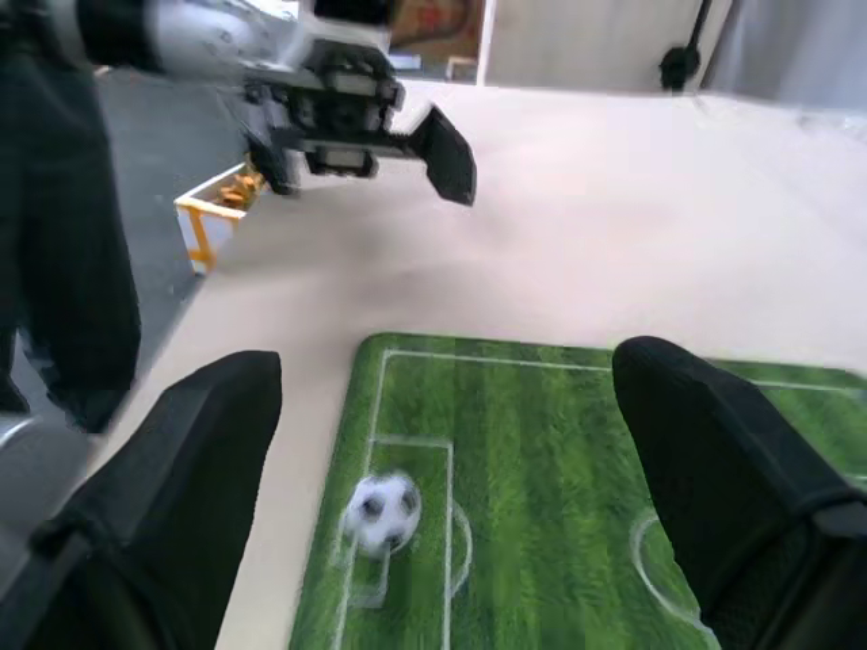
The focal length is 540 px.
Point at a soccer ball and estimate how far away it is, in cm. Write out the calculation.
Location: (384, 511)
Endpoints: (382, 477), (382, 555)
Size in pixels = 555 - 477 = 78 px
Actual size ≈ 2.6 cm
Depth = focal length * actual size / size in pixels = 540 * 2.6 / 78 = 18.0 cm
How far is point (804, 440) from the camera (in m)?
0.065
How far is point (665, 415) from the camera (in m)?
0.082
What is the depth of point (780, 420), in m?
0.067
